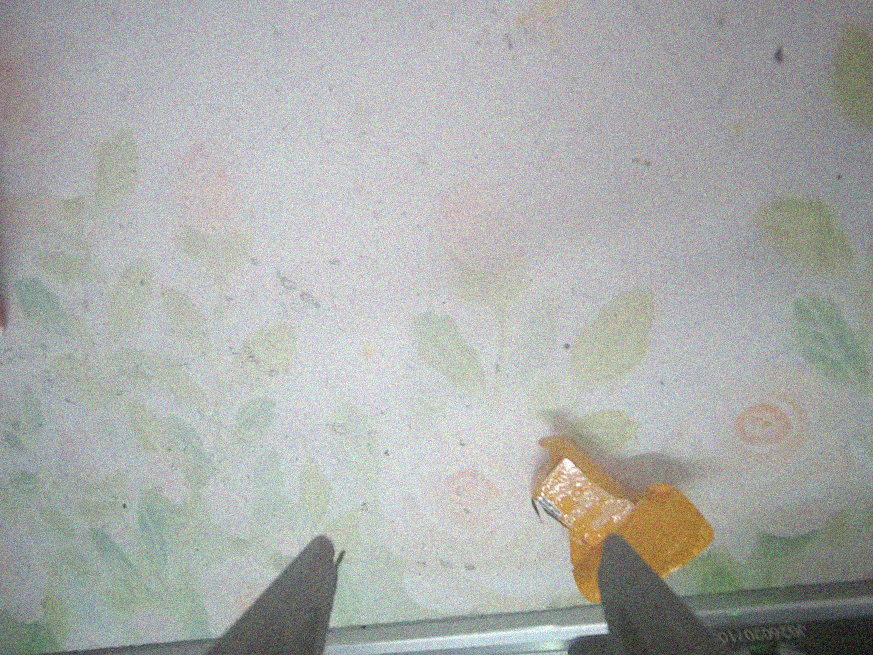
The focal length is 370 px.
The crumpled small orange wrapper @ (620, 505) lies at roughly eighteen centimetres from the camera.
